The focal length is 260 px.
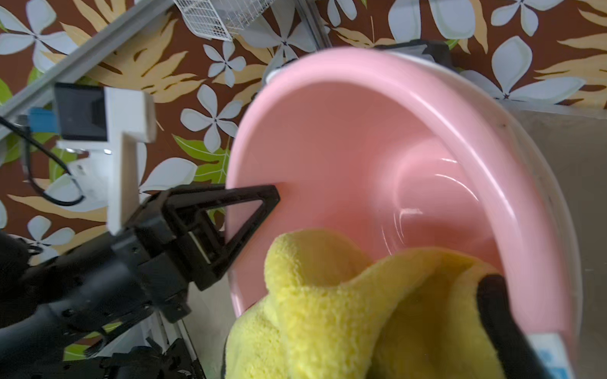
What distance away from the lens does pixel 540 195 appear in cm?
7.2

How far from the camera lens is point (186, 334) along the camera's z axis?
21.44 inches

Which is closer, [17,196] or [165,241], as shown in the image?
[165,241]

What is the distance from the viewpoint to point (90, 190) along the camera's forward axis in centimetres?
18.1

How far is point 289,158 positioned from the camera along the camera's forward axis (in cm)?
21.0

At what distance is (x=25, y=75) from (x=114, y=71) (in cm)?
12.0

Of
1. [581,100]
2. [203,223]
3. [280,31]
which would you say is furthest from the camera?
[280,31]

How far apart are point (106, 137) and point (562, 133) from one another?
589mm

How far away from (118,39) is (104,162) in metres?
0.448

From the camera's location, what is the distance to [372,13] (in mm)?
594

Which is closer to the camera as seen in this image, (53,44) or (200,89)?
(53,44)

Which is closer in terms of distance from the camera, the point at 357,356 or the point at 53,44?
the point at 357,356

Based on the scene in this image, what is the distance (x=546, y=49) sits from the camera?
403 mm

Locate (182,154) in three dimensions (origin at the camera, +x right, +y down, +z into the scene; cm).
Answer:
(-28.2, -7.6, 63.5)

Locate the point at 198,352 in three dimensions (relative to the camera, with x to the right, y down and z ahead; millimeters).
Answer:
(-200, 293, 504)

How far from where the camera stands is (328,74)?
0.123 metres

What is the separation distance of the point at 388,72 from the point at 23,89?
603 mm

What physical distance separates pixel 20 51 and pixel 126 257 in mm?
510

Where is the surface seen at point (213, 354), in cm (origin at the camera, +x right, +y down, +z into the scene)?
(-16.4, 28.6, 48.2)

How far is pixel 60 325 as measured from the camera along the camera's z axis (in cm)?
17.5

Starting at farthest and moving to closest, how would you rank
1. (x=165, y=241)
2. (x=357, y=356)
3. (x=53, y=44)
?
(x=53, y=44) → (x=165, y=241) → (x=357, y=356)

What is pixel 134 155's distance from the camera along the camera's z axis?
0.621 ft

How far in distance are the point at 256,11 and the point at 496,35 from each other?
0.438m
